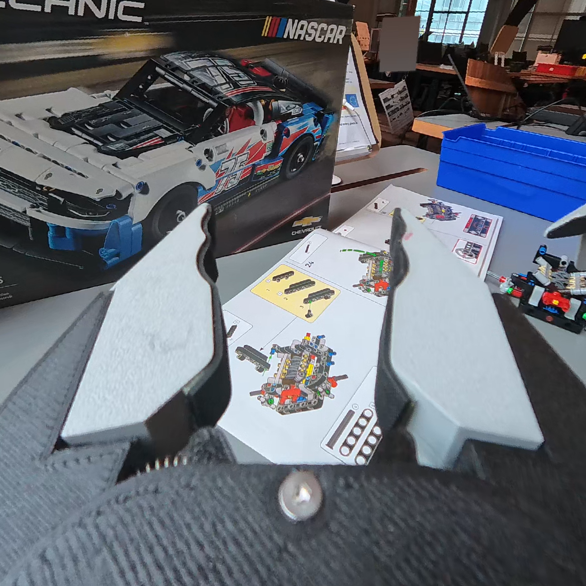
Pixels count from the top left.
Question: The spot at pixel (493, 353) is how far from the camera? (in mm)
Answer: The camera is 76mm from the spot at pixel (493, 353).

Question: Distance of the spot at pixel (201, 41) from the lens? (in mm)
Answer: Approximately 285mm.

Question: please estimate depth for the spot at pixel (300, 183)
(in mm)
Answer: 421mm or so.

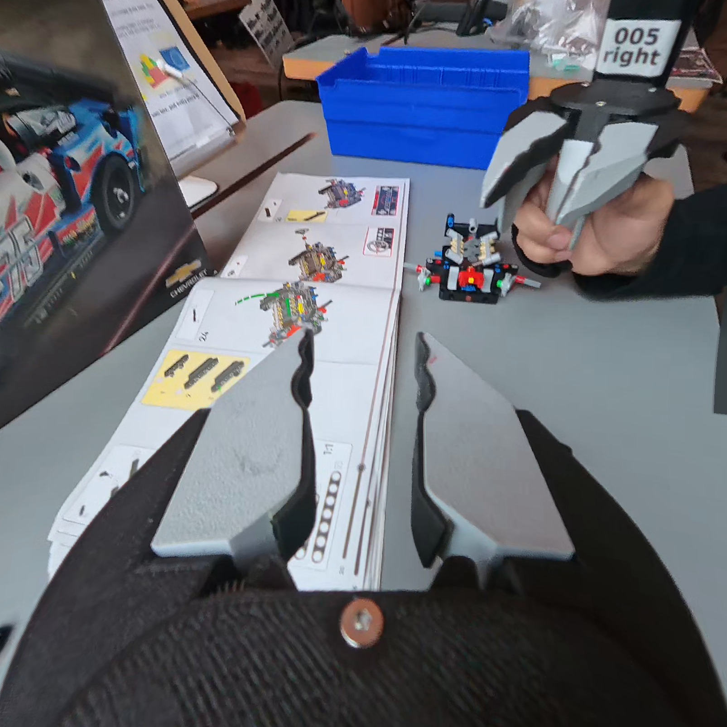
Question: The spot at pixel (717, 474) is how far from the camera? (in mm)
Answer: The camera is 235mm from the spot at pixel (717, 474).

Question: Distance of the spot at pixel (603, 242) from the lens? (in mm)
Answer: Approximately 278mm.

Question: please estimate depth for the spot at pixel (40, 395)
(in mm)
Answer: 295mm or so.

